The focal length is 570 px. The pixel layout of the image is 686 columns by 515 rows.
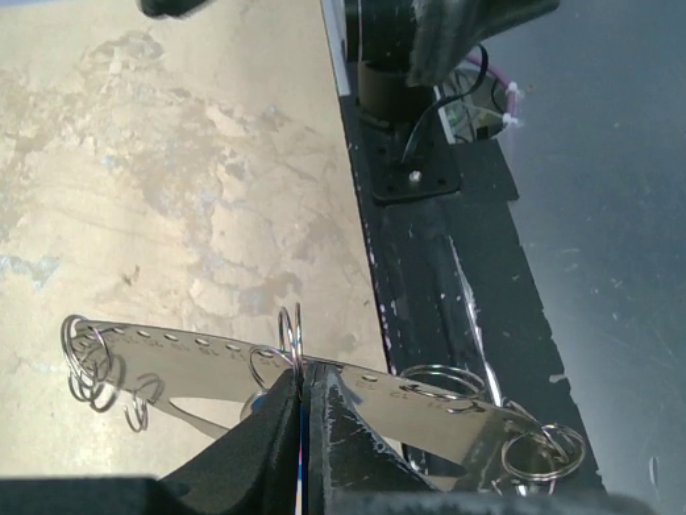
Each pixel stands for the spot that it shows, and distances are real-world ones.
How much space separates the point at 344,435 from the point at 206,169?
0.413 m

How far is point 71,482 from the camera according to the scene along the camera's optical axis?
0.110 feet

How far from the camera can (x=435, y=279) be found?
1.338 ft

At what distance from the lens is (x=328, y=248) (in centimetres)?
43.2

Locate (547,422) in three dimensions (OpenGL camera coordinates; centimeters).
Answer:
(12.7, -10.2, -34.7)

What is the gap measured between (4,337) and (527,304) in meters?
0.371

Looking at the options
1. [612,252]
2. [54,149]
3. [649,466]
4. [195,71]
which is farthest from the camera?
[195,71]

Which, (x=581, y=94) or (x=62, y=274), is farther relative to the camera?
(x=581, y=94)

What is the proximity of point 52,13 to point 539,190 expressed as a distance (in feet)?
1.744

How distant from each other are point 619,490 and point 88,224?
1.375 ft

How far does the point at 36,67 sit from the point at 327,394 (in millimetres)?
573

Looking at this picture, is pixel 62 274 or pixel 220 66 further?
pixel 220 66

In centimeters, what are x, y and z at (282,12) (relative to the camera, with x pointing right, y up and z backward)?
(-6.2, 25.2, -59.1)

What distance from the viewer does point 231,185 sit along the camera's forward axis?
468 millimetres

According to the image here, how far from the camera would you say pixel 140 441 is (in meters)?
0.355

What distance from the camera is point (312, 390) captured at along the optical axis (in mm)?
124

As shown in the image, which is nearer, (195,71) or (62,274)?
(62,274)

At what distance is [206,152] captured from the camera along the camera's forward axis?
1.603 ft

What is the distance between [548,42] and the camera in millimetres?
541

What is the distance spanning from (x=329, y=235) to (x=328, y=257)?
0.020 m

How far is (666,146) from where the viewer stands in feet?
1.528

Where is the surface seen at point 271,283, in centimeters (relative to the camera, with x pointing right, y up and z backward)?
(-5.2, -2.0, -41.5)

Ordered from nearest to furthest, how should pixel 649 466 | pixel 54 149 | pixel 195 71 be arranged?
pixel 649 466, pixel 54 149, pixel 195 71
